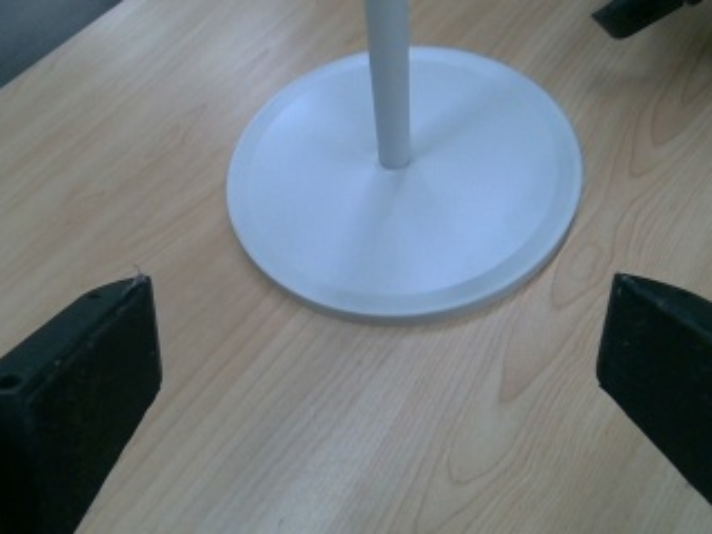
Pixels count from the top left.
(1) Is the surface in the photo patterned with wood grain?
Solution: Yes, the surface has a light wood-grain pattern.
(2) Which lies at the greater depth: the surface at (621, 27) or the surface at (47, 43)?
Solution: the surface at (47, 43)
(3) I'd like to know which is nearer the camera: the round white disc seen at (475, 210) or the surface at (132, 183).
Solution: the round white disc seen at (475, 210)
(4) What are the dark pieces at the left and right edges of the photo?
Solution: The gripper's fingers
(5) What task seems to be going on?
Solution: The open gripper seems to be approaching a stand with a pole and a round base, perhaps to grasp it.
